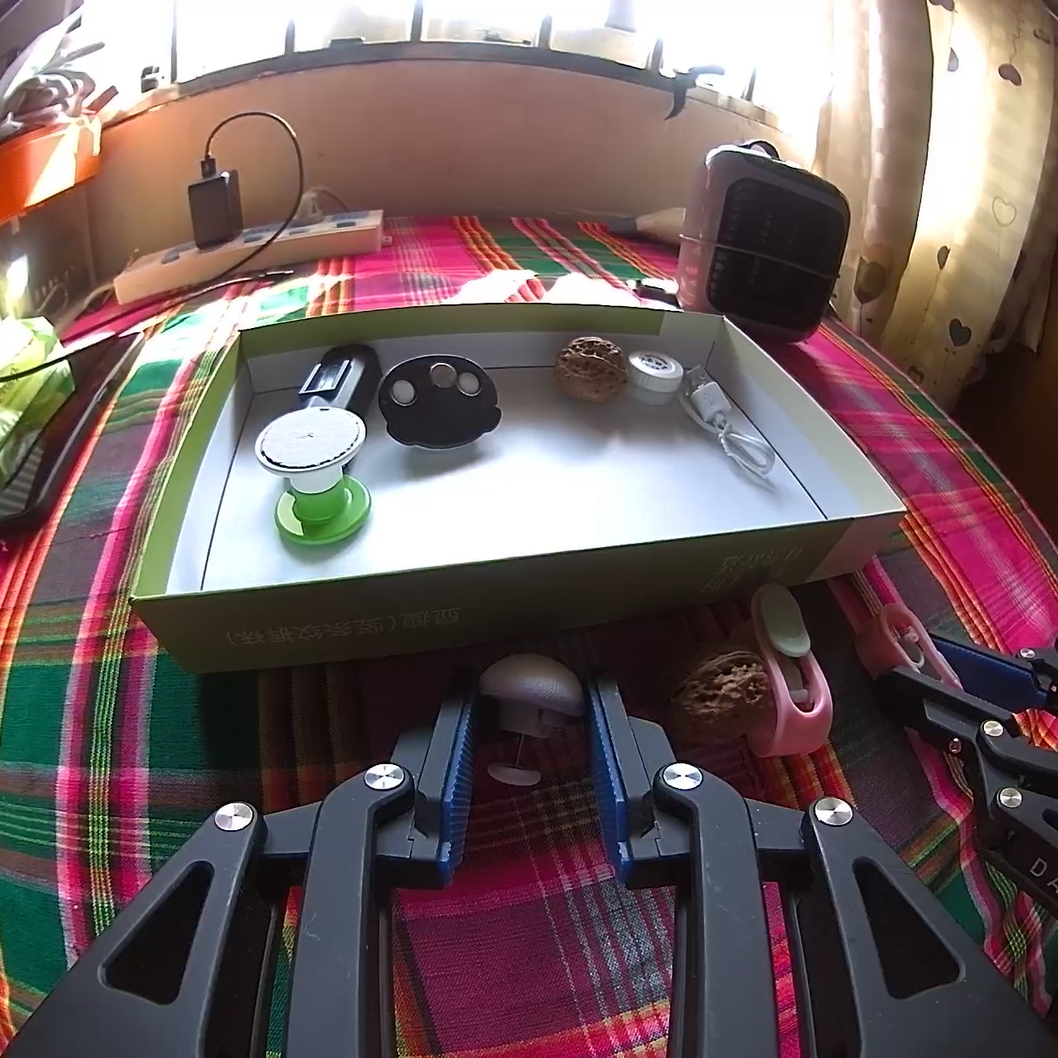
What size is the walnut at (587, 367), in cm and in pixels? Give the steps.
Physical span ≈ 3.1 cm
Endpoints: (556, 359), (626, 378)
Span in pixels = sqrt((626 - 556)^2 + (378 - 359)^2) = 73 px
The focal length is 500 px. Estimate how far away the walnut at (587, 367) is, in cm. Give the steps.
Depth = focal length * physical span / span in pixels = 500 * 3.1 / 73 = 21.2 cm
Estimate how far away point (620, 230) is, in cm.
46.1
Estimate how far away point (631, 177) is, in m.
0.47
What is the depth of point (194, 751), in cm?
10.5
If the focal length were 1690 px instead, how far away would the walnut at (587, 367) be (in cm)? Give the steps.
Depth = focal length * physical span / span in pixels = 1690 * 3.1 / 73 = 71.8 cm
